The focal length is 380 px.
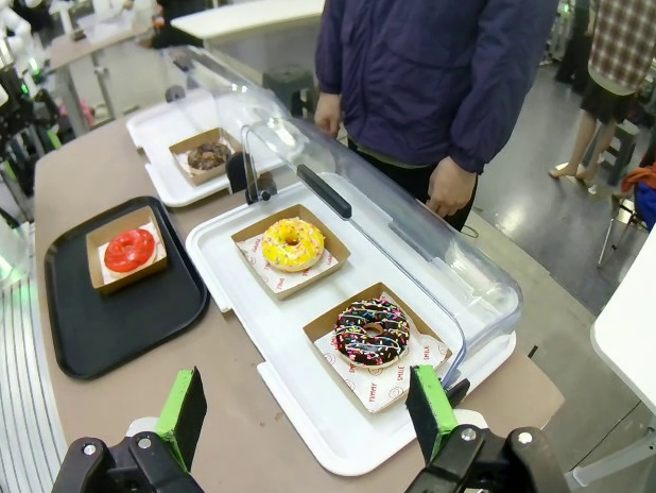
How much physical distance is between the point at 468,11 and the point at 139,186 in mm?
699

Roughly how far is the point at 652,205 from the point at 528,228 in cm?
66.0

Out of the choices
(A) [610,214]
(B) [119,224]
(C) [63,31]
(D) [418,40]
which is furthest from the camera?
(C) [63,31]

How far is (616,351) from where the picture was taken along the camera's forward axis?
45.1 centimetres

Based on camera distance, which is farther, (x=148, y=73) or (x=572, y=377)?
(x=148, y=73)

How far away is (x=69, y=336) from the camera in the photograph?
49.0 centimetres

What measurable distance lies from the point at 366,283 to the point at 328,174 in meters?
0.169

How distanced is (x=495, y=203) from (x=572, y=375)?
98.3cm

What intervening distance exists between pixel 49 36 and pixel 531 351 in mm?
3579

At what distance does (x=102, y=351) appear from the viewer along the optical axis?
0.475 m

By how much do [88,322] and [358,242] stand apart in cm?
44.5

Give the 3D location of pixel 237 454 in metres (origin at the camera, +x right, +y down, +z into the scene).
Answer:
(-0.104, 0.236, 0.387)

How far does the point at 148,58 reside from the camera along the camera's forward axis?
2.465 m

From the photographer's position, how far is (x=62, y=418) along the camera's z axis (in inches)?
15.72

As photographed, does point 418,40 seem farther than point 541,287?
No

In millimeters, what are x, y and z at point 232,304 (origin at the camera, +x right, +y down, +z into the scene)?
(-129, 78, 507)

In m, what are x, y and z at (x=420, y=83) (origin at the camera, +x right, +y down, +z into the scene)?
(0.154, -0.271, 0.587)

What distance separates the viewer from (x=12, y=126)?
0.426 m

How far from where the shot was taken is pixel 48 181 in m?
0.782

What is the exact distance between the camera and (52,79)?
4.481 feet

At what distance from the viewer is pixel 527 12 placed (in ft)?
1.381

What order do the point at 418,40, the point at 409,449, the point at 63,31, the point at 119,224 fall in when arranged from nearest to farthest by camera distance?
the point at 409,449 → the point at 418,40 → the point at 119,224 → the point at 63,31

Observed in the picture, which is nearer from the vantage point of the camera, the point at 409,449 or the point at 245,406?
the point at 409,449
